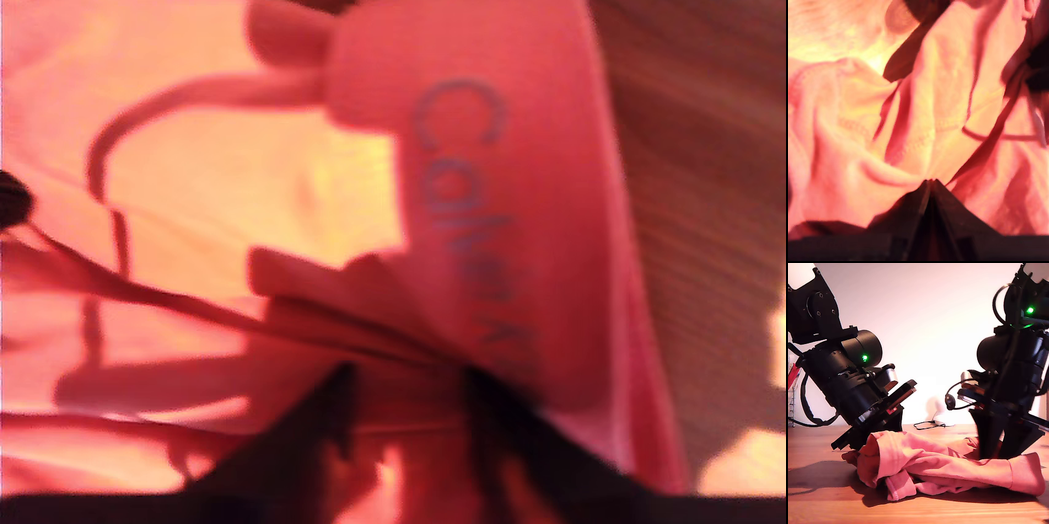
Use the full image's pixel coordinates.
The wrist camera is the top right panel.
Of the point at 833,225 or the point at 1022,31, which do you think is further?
the point at 1022,31

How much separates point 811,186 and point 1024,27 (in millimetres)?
166

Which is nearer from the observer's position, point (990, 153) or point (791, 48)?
point (791, 48)

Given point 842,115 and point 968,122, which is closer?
point 842,115

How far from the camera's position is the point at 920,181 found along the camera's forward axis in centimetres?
11.9

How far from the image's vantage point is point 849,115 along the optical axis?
114mm

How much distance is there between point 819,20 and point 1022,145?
0.141 m

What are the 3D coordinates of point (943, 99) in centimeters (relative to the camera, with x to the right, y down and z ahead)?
(1.4, -1.7, 13.4)

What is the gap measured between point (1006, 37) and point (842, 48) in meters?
0.102

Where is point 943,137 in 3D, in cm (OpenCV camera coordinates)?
(1.4, 0.4, 13.5)

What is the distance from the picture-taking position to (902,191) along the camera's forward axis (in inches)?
4.47

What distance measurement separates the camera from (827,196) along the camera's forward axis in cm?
10.0

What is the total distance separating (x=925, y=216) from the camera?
0.348 feet

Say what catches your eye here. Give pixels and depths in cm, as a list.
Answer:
- coral-red cloth (924,108): 12.4 cm

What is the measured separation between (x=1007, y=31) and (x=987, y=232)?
131 millimetres

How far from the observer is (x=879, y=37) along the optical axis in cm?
13.8

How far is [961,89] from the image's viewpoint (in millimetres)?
141

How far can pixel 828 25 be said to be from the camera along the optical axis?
126mm
